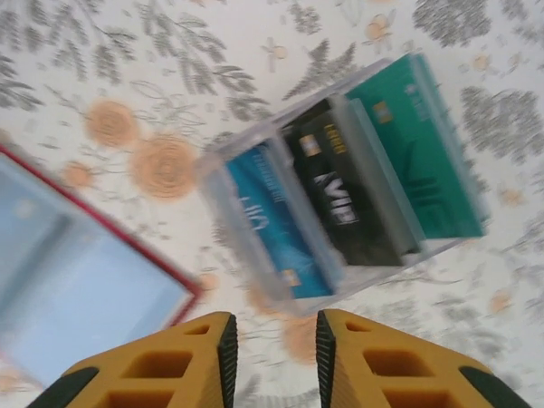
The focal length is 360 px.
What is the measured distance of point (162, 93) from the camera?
0.732 ft

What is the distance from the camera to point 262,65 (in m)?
0.230

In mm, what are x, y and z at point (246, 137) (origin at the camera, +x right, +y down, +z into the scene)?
(-16, -43, 230)

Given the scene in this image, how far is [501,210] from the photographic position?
0.838ft

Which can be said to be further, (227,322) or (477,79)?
(477,79)

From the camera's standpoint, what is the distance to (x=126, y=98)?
0.221 meters

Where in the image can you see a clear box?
(222, 193)

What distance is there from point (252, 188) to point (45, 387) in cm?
17.8

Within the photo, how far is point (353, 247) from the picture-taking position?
19.9cm

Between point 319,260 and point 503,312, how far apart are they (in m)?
0.170

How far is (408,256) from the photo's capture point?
0.177 m

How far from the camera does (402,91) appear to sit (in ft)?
0.543

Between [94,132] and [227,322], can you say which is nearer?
[227,322]

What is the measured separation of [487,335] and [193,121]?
0.844ft

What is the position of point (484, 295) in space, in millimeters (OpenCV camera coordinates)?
(155, 66, 257)

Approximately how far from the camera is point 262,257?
8.30 inches

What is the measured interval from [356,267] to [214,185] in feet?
0.332

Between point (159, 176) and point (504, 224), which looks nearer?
point (159, 176)
